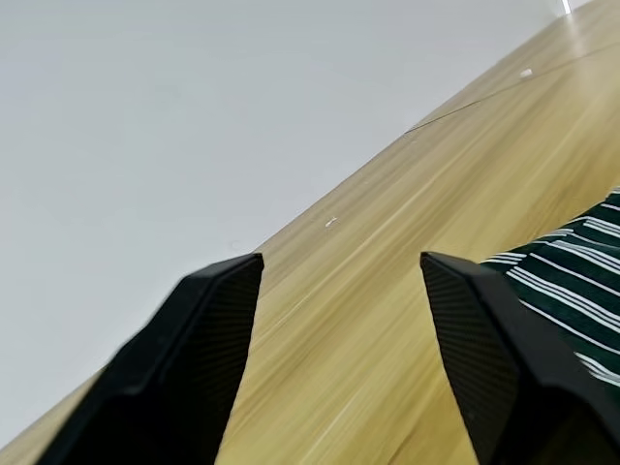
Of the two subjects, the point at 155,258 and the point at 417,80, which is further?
the point at 417,80

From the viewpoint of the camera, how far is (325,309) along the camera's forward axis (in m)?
0.343

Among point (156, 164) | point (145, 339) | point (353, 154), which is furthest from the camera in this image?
point (353, 154)

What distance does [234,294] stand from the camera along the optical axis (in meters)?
0.076

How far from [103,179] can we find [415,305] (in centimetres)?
53.7

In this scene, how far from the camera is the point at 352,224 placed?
510 mm

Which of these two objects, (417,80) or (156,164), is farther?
(417,80)

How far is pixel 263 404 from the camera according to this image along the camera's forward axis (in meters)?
0.275

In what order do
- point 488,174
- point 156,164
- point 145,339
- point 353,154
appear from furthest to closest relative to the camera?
1. point 353,154
2. point 156,164
3. point 488,174
4. point 145,339

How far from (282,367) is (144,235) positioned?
0.388m

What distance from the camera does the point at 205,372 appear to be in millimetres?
63

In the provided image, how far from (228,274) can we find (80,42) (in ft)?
2.087

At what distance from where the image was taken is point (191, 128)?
547 millimetres

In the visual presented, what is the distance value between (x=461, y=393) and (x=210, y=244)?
1.866 feet

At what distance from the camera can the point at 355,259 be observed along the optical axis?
400 mm

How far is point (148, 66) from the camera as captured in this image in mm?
523

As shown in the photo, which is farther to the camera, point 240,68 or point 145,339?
point 240,68

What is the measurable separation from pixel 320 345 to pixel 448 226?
198 millimetres

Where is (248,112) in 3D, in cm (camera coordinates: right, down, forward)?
(-13.8, -27.1, 59.2)

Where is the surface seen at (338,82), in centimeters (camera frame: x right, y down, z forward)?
(5.0, -37.9, 67.7)

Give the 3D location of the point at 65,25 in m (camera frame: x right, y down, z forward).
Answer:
(-0.405, -0.356, 0.460)

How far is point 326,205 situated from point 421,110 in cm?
38.6

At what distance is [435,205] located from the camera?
391 mm
